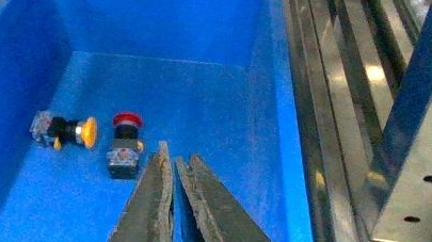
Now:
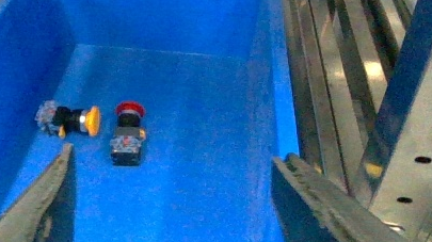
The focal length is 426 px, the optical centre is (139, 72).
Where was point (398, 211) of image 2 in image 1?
[405, 230]
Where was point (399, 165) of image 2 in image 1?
[407, 184]
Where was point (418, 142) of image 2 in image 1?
[427, 161]
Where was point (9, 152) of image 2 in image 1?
[2, 165]
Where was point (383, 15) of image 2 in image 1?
[385, 20]
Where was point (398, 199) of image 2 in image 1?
[405, 219]
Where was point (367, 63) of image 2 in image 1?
[368, 67]
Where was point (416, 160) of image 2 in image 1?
[425, 179]
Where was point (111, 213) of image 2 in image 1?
[108, 229]
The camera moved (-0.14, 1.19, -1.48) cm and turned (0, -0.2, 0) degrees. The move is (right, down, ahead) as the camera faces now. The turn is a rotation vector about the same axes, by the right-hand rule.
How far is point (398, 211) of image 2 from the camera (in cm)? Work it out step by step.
Same point in image 1: (405, 230)
Lens distortion: small
Corrected for the turn = (405, 230) rotated by (0, 0.2, 0) degrees = (407, 230)
Shift in y = 230 - 211 = 19 px
Pixels from centre = 230 - 72 = 158 px
Depth = (focal length * move down - pixels from centre * move ahead) / shift = (426 * 1.19 - 158 * (-1.48)) / 19 = (506.94 - (-233.84)) / 19 = 740.78 / 19 = 39.0 cm
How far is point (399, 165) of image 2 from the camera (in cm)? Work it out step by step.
Same point in image 1: (407, 184)
Lens distortion: small
Corrected for the turn = (407, 184) rotated by (0, 0.2, 0) degrees = (409, 184)
Shift in y = 184 - 165 = 19 px
Pixels from centre = 184 - 72 = 112 px
Depth = (focal length * move down - pixels from centre * move ahead) / shift = (426 * 1.19 - 112 * (-1.48)) / 19 = (506.94 - (-165.76)) / 19 = 672.7 / 19 = 35.4 cm
